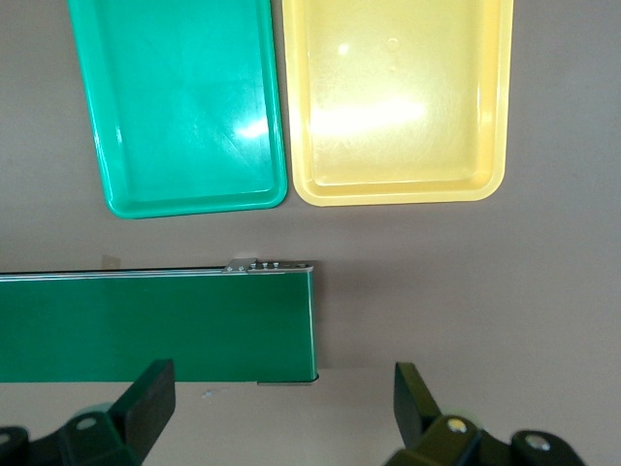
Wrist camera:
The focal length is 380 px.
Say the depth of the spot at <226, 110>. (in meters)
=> 0.50
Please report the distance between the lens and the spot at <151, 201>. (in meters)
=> 0.53
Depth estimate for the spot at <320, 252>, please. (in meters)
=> 0.53
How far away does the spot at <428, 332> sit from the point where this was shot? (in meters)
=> 0.54
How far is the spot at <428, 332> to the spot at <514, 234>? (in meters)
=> 0.18
